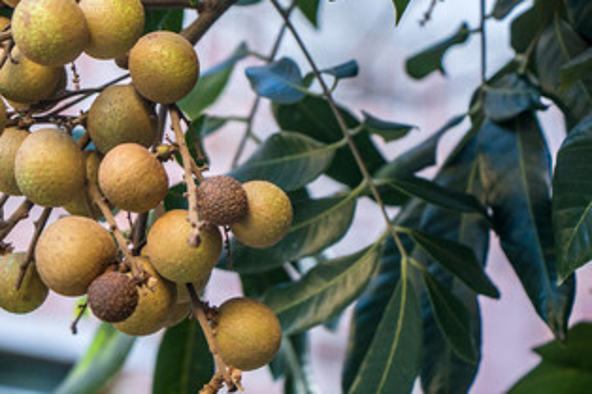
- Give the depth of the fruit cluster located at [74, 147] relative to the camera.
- 61.2 centimetres
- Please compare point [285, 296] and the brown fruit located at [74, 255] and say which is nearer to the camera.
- the brown fruit located at [74, 255]
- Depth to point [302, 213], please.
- 79.7 centimetres
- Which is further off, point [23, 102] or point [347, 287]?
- point [347, 287]
